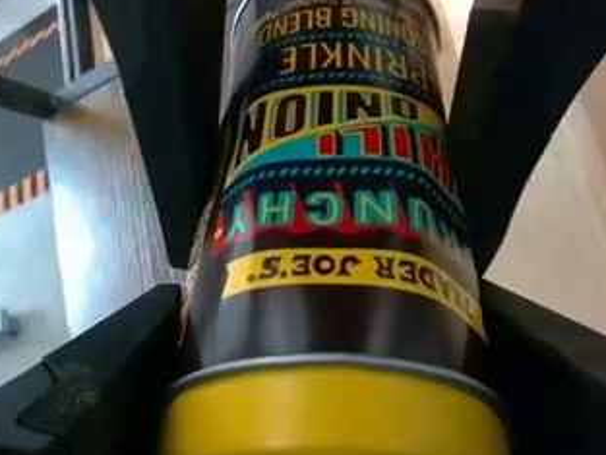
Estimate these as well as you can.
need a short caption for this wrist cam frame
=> A Trader Joe's Crunchy Chili Onion seasoning container held upside down in a black gripper.
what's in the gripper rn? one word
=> Seasoning
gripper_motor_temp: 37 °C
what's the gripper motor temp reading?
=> The gripper motor temperature reads 37 °C.
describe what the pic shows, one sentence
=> Black gripper fingers surround an upside-down dark seasoning container with a yellow end, with a wood-look surface and orange-and-black striped edging behind it.
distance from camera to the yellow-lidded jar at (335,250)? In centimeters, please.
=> That's 7.6 cm.
